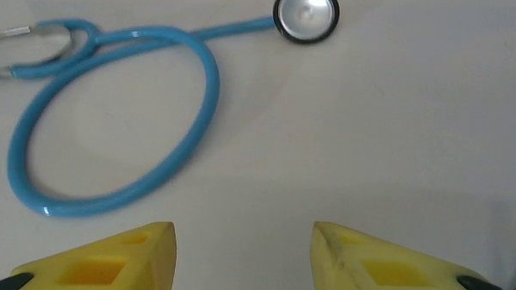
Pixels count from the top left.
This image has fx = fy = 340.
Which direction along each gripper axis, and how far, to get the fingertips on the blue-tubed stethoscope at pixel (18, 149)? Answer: 13.2 cm to the left, 3.2 cm down, 9.8 cm forward
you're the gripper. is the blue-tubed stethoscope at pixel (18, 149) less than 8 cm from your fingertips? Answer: nope
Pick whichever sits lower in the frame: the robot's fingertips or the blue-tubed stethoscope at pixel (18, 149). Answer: the robot's fingertips
